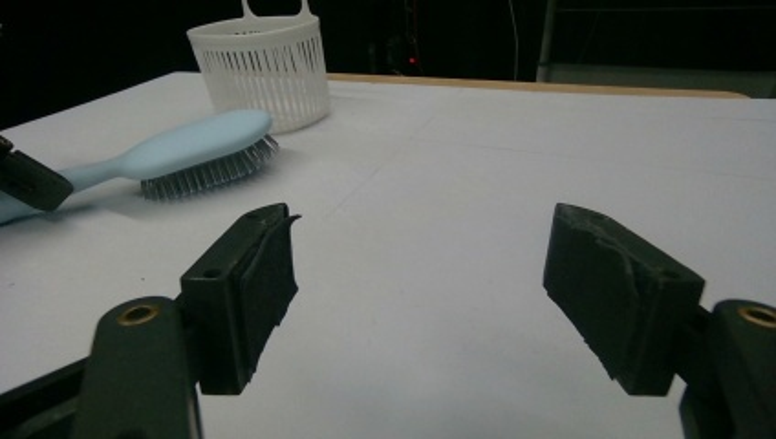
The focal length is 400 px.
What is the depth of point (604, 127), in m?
0.34
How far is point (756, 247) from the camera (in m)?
0.20
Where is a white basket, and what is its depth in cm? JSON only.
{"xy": [257, 52], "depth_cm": 33.9}
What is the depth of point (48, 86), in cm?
102.9
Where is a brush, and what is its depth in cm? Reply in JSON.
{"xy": [204, 156], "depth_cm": 30.2}
